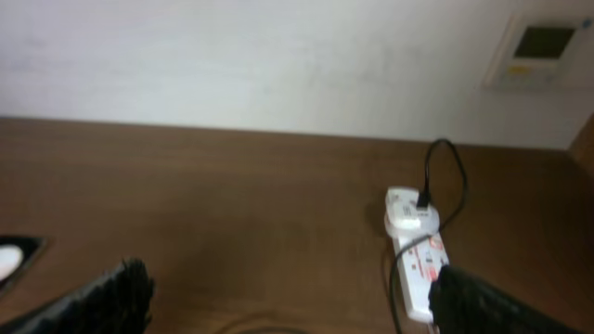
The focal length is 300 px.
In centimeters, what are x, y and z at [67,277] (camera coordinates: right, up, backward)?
(-29.6, -14.6, -38.9)

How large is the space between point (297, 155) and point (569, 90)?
1.783 feet

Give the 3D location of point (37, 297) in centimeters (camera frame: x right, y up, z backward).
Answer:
(-31.6, -16.2, -36.8)

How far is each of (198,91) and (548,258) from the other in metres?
0.670

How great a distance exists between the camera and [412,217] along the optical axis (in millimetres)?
410

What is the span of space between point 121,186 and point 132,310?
1.676 ft

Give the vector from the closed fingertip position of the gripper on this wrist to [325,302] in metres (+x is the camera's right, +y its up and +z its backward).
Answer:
(0.039, -0.136, -0.280)

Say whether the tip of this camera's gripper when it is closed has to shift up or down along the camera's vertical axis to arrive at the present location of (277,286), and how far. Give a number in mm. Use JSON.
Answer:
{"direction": "down", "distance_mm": 121}

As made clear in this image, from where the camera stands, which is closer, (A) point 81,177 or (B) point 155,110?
(A) point 81,177

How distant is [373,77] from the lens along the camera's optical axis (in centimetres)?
58.9

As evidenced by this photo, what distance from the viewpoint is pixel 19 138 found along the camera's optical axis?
628 millimetres

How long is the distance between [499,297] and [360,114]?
1.958 ft

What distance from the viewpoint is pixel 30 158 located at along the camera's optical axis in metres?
0.579

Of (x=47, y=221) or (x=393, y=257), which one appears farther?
(x=47, y=221)

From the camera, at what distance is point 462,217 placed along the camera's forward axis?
494 mm

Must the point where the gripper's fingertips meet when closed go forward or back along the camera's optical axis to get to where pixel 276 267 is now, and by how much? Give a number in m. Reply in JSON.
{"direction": "forward", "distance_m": 0.317}

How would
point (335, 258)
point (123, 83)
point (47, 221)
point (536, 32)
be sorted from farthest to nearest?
point (123, 83) > point (536, 32) > point (47, 221) > point (335, 258)

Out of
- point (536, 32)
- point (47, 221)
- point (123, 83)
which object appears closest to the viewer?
point (47, 221)

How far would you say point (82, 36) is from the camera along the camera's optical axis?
57.2 centimetres

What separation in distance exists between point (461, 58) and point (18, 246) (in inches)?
30.66

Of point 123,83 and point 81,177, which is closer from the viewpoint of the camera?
point 81,177

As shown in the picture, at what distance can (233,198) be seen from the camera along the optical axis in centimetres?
51.3

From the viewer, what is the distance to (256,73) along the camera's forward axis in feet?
1.964

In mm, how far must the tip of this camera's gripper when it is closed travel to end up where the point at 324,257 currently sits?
348

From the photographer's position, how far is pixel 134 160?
22.97 inches

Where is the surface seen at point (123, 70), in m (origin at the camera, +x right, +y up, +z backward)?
(-0.347, 0.196, -0.609)

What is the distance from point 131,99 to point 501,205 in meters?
0.758
